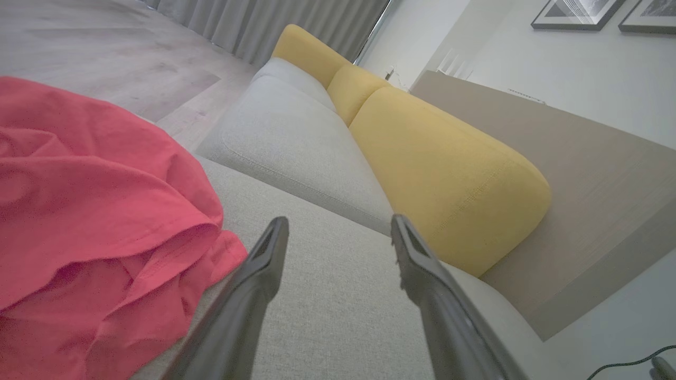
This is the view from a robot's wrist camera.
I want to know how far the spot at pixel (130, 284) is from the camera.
17.3 centimeters
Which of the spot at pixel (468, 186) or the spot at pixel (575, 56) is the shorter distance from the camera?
the spot at pixel (468, 186)
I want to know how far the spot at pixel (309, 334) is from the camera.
24.5 centimeters
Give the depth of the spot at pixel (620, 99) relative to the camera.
91.4 centimeters
